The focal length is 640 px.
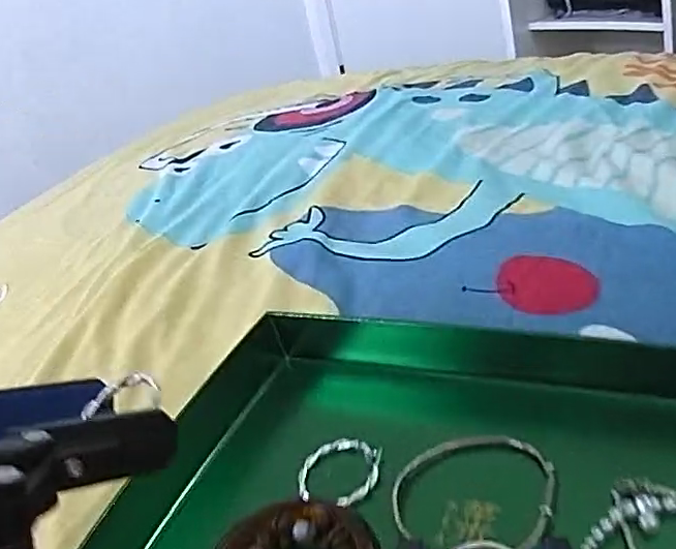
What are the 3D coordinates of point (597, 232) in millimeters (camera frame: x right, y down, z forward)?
(170, -32, 396)

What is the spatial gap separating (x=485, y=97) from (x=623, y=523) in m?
0.65

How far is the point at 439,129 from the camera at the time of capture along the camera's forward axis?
683 millimetres

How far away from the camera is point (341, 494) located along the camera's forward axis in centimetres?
26.8

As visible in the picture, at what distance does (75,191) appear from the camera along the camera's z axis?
0.96 meters

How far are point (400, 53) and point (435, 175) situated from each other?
6.473 feet

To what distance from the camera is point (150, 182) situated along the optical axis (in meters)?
0.84

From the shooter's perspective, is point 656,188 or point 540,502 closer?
point 540,502

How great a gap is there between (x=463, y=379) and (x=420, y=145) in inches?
15.19

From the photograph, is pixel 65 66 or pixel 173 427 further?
pixel 65 66

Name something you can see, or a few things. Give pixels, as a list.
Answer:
- small twisted silver hoop [340, 471]
- thin silver bangle [474, 486]

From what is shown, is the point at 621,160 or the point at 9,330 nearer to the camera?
the point at 621,160

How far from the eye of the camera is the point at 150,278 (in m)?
0.53

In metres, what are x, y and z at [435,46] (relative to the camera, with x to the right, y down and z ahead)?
(0.324, -0.861, 2.254)

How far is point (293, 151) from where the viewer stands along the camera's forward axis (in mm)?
757

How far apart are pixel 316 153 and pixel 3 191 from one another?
55.57 inches

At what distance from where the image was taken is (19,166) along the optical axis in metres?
1.75

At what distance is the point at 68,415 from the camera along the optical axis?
202mm
